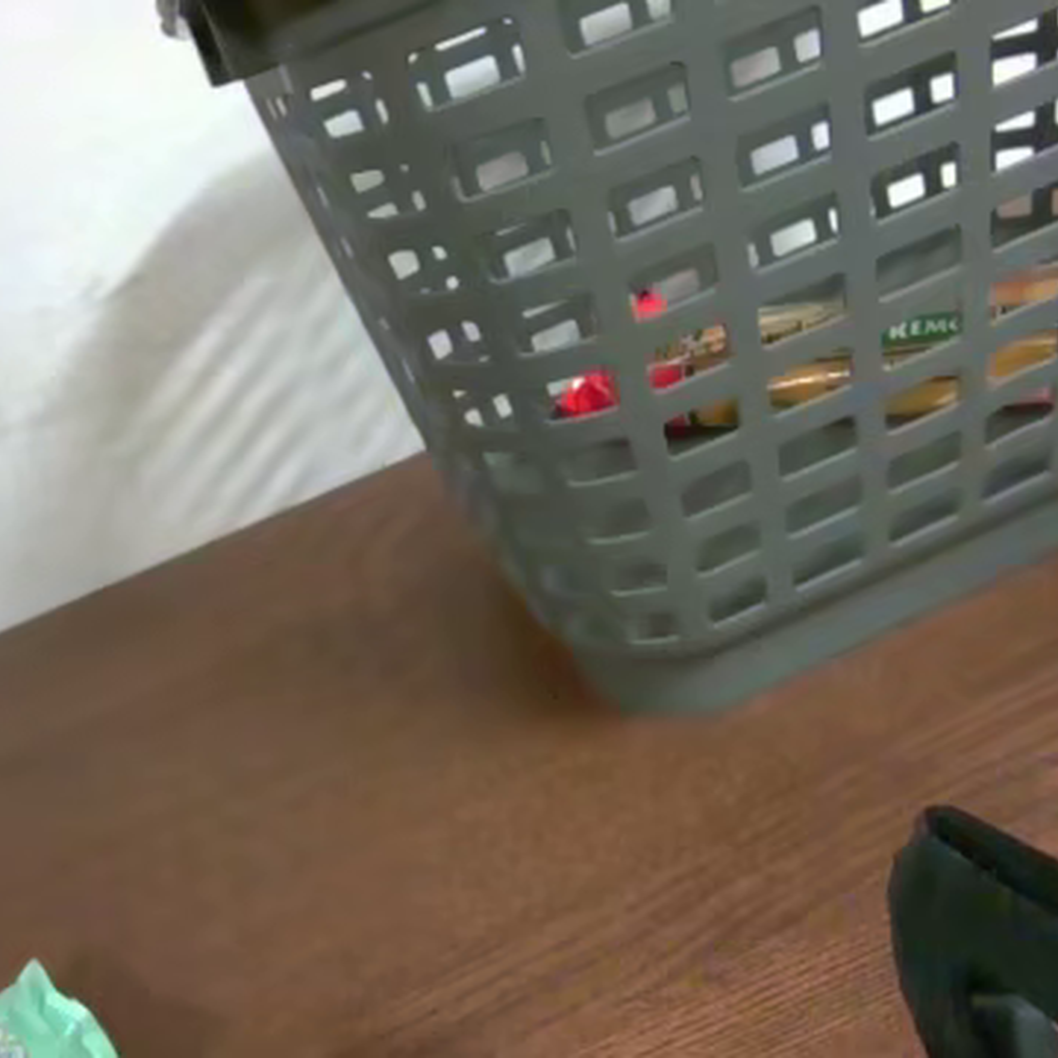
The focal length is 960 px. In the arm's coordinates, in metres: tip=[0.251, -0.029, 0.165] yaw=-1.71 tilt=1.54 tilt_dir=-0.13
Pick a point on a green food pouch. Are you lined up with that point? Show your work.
Green food pouch: pixel (10, 1018)
Spot straight below the gripper: below the image
Offset right in the image ≈ -0.197 m
Offset up in the image ≈ 0.127 m
Image right, in the arm's axes = (cos(yaw), sin(yaw)) = (cos(-1.71), sin(-1.71)) = (-0.139, -0.990)
Image up, in the arm's axes = (-sin(yaw), cos(yaw)) = (0.990, -0.139)
Move = offset right × image right + offset up × image up = -0.197 × (-0.139, -0.990) + 0.127 × (0.990, -0.139) = (0.153, 0.177) m
Goal = tip + move = (0.251, -0.029) + (0.153, 0.177) = (0.404, 0.148) m
Distance to move = √(0.153² + 0.177²) = 0.234 m
Lined up (within 0.02 m)? 0.234 ≥ 0.02, so no
